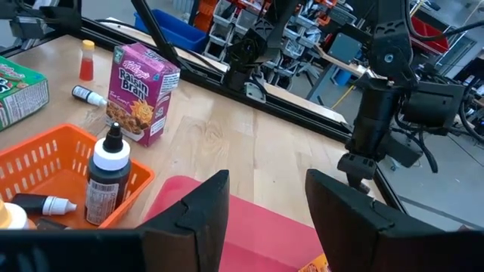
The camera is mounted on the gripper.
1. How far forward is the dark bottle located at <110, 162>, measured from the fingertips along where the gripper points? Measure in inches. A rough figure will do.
3
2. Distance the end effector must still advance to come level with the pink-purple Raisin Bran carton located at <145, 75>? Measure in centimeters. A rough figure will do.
20
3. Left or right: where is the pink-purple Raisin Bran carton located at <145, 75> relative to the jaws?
left
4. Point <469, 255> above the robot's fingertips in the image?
no
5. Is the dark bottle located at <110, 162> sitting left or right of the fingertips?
left
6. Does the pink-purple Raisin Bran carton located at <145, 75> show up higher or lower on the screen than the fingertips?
higher
